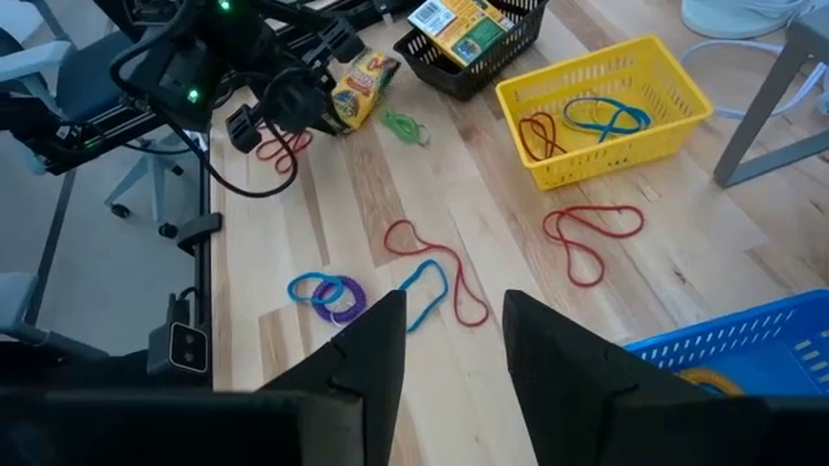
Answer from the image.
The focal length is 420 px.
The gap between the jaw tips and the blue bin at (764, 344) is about 297 mm.
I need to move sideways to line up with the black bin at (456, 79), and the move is 33 mm to the right.
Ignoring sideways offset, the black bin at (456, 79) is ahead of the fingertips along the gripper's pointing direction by 387 mm.
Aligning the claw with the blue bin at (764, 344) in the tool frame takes 230 mm to the right and 116 mm down.
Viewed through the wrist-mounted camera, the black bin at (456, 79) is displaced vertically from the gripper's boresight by 54 mm up.
